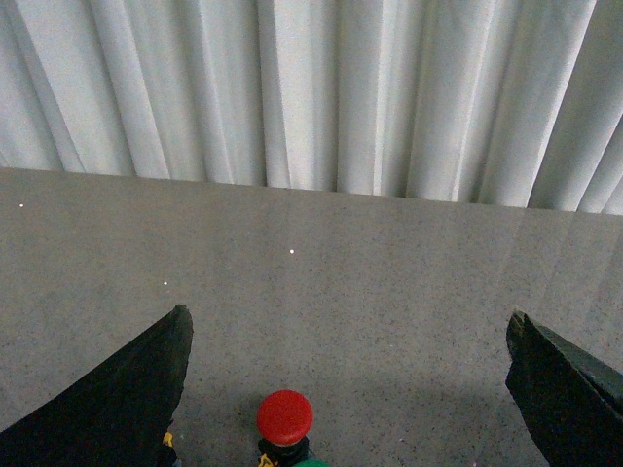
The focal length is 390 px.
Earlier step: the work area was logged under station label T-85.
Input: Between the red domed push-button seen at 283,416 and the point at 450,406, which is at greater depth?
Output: the point at 450,406
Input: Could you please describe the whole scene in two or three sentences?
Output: A grey speckled surface fills most of the view, with a pale pleated curtain hanging behind it. Near the bottom edge there is a rounded red item above black and yellow parts, with a bit of green beside it. Two dark gripper fingers reach in from the left and right.
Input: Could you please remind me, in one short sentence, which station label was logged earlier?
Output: The station label logged earlier was T-85.
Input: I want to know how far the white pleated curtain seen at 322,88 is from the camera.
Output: about 63.0 centimeters
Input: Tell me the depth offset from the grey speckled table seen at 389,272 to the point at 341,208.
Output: about 16.3 centimeters
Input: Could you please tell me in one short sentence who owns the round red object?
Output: I'm sorry, but I can't tell who owns it from the photo.
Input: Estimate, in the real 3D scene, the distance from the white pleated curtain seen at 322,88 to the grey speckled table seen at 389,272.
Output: about 32.2 centimeters
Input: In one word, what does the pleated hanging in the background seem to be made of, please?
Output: Fabric
